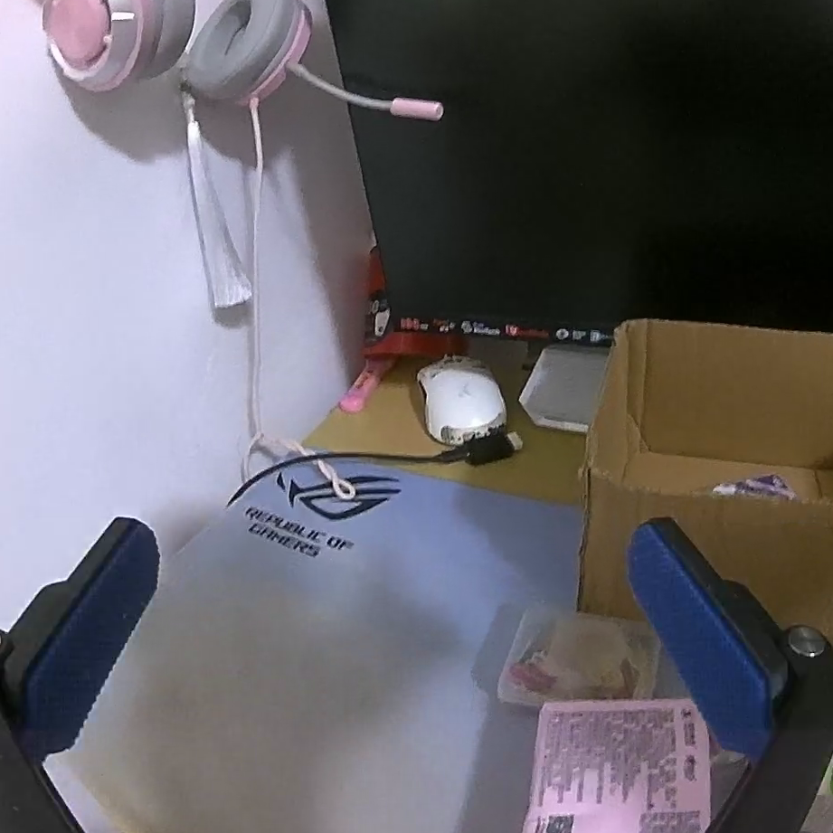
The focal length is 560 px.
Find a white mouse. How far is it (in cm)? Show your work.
Position in the image: (464, 398)
Opposite edges: (425, 411), (497, 383)
Apparent size = √((497 − 425)² + (411 − 383)²) = 77 px
Physical size ≈ 6.2 cm
Distance = focal length × physical size ÷ apparent size = 560 × 6.2 ÷ 77 = 45.1 cm
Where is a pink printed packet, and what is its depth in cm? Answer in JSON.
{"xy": [620, 810], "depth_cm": 13.3}
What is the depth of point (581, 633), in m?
0.229
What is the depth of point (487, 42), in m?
0.272
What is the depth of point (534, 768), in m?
0.163
